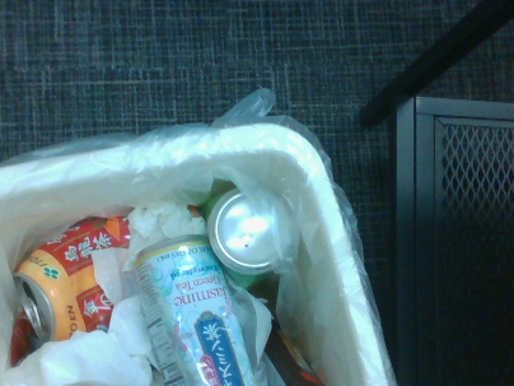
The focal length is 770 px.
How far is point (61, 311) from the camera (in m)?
0.546
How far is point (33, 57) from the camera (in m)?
0.836
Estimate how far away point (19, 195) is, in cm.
47.0
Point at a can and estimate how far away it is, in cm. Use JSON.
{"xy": [61, 298], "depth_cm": 54.8}
